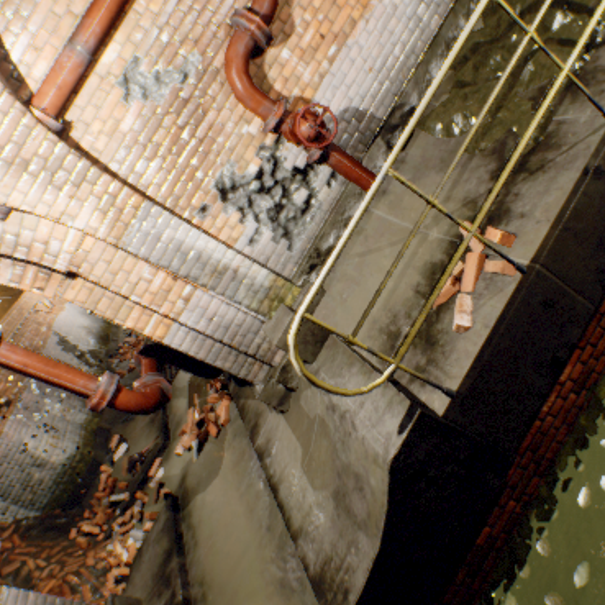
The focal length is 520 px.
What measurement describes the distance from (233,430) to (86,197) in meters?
3.88

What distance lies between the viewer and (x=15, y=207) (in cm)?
435

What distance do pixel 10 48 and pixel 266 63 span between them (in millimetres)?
2025

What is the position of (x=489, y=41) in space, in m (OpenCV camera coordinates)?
(1.83, -2.54, 4.81)

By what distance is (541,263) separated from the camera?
3459mm

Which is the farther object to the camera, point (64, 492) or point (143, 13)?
point (64, 492)

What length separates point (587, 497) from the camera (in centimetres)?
367

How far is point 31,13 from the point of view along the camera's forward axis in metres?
4.31

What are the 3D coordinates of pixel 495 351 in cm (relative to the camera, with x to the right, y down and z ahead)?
(135, 34, 352)

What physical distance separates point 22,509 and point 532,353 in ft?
33.5

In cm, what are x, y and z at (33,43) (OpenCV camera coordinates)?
(-210, -207, 436)

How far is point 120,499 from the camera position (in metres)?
9.70

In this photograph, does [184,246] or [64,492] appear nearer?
[184,246]

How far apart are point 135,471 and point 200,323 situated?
565 cm

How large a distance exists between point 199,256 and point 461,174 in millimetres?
2506

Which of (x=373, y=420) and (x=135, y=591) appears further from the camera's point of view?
(x=135, y=591)

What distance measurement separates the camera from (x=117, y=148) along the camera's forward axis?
15.4ft

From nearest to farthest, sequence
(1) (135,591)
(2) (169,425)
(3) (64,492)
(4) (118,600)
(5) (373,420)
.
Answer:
(5) (373,420)
(4) (118,600)
(1) (135,591)
(2) (169,425)
(3) (64,492)

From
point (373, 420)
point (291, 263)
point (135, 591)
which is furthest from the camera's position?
point (135, 591)

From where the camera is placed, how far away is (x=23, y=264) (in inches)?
187

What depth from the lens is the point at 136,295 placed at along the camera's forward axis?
4.95 m

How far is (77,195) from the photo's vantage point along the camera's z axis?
14.7 ft

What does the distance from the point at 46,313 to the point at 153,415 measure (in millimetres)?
7887
